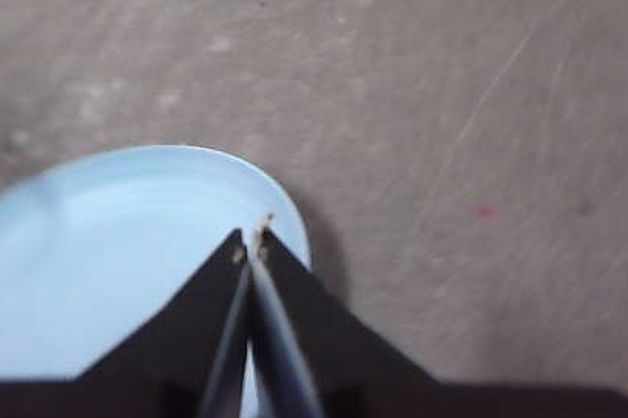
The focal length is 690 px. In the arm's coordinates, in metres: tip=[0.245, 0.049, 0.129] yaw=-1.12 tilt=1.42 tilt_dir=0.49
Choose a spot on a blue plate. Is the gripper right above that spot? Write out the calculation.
Blue plate: at (54, 284)
Spot straight below the gripper: below the picture
Gap right in the picture ≈ -0.127 m
Gap up in the picture ≈ 0.139 m
Picture right, in the arm's axes = (cos(yaw), sin(yaw)) = (cos(-1.12), sin(-1.12)) = (0.436, -0.900)
Picture up, in the arm's axes = (-sin(yaw), cos(yaw)) = (0.900, 0.436)
Move = gap right · picture right + gap up · picture up = -0.127 · (0.436, -0.900) + 0.139 · (0.900, 0.436) = (0.070, 0.175) m
Target = tip + move = (0.245, 0.049) + (0.070, 0.175) = (0.315, 0.224) m
Length of the move = √(0.070² + 0.175²) = 0.188 m
Lined up (within 0.02 m)? 0.188 ≥ 0.02, so no
